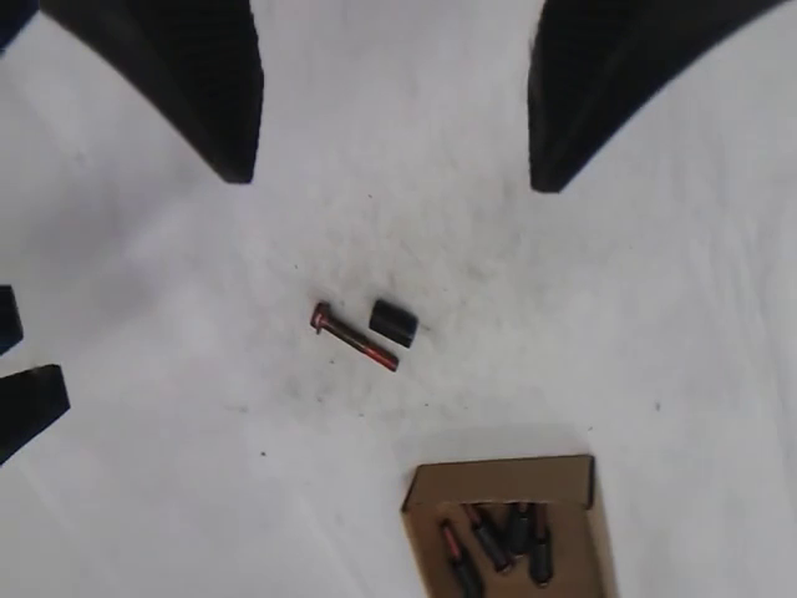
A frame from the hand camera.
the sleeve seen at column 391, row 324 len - 3 centimeters
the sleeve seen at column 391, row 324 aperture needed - 2 centimeters
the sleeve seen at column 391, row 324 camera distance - 36 centimeters
